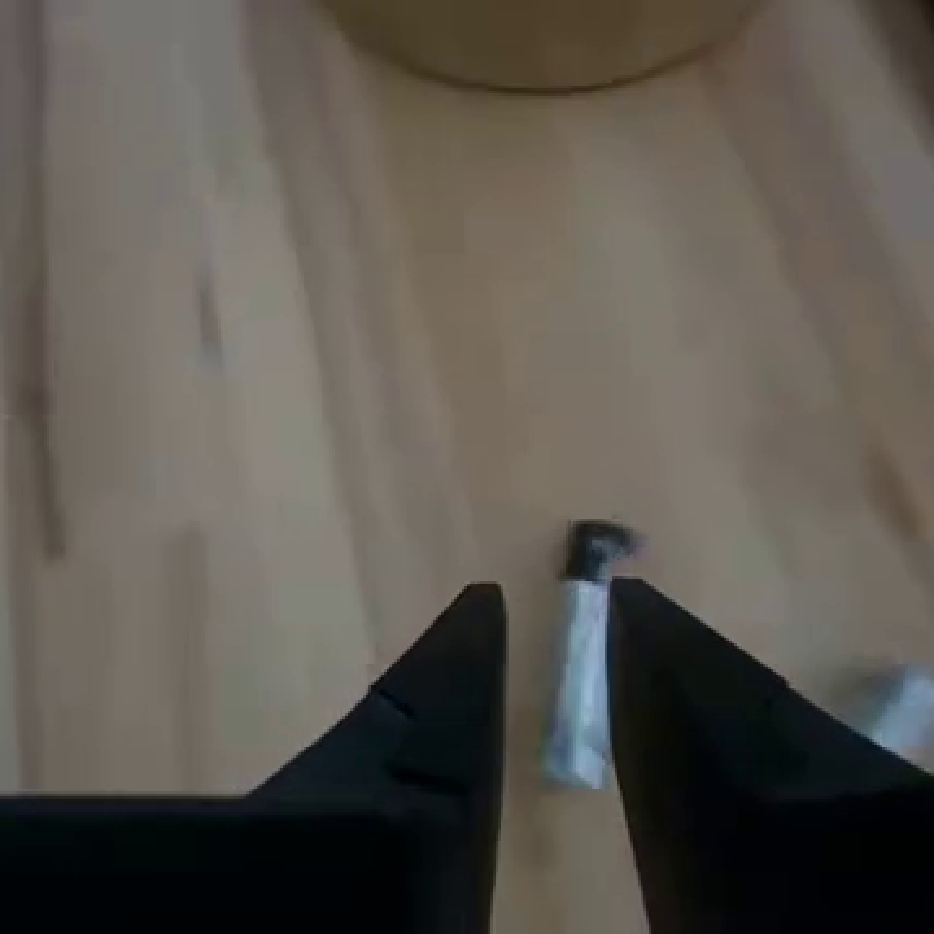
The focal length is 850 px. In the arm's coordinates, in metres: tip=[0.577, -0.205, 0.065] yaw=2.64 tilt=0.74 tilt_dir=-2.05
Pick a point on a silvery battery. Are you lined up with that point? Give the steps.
Silvery battery: at (582, 681)
Spot straight below the gripper: (513, 682)
Gap right in the picture ≈ 0.012 m
Gap up in the picture ≈ -0.001 m
Picture right, in the arm's axes = (cos(yaw), sin(yaw)) = (cos(2.64), sin(2.64)) = (-0.877, 0.481)
Picture up, in the arm's axes = (-sin(yaw), cos(yaw)) = (-0.481, -0.877)
Move = gap right · picture right + gap up · picture up = 0.012 · (-0.877, 0.481) + (-0.001) · (-0.481, -0.877) = (-0.010, 0.007) m
Goal = tip + move = (0.577, -0.205) + (-0.010, 0.007) = (0.567, -0.198) m
Length of the move = √((-0.010)² + 0.007²) = 0.012 m
Lined up (within 0.02 m)? 0.012 < 0.02, so yes
